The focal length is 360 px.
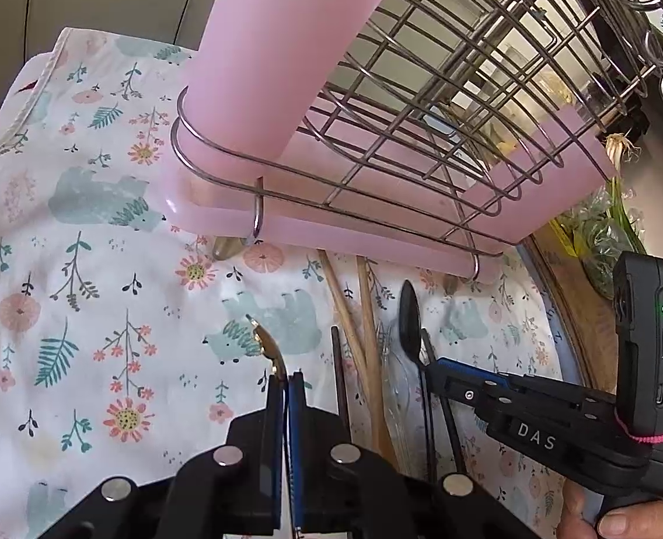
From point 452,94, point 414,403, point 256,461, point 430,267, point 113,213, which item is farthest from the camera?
point 452,94

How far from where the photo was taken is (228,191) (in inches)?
6.83

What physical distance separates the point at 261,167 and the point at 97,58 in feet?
0.616

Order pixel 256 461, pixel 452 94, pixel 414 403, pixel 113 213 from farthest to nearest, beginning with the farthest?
pixel 452 94 → pixel 414 403 → pixel 113 213 → pixel 256 461

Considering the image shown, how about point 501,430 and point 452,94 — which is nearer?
point 501,430

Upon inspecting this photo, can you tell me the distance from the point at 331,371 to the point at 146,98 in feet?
0.764

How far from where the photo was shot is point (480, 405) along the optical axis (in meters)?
0.169

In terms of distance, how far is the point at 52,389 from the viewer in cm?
11.4

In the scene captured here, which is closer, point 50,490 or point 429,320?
point 50,490

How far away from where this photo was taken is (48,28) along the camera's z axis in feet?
1.655

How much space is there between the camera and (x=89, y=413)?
0.119 m

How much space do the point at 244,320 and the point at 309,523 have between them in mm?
126

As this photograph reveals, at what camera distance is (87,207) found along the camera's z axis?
0.527 feet

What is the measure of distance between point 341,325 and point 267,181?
0.092 m

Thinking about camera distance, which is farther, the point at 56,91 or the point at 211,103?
the point at 56,91

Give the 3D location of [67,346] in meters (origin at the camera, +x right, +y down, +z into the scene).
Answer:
(-0.115, 0.033, 0.125)

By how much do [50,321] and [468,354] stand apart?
271 millimetres

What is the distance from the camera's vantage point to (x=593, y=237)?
0.447 m

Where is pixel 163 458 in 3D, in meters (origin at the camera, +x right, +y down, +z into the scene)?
(-0.070, 0.080, 0.126)

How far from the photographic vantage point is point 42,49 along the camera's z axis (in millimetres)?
540

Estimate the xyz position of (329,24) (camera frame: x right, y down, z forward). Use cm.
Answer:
(0.2, -8.9, 10.9)

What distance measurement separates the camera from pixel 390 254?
229mm

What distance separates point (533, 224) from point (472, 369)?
12.5 centimetres
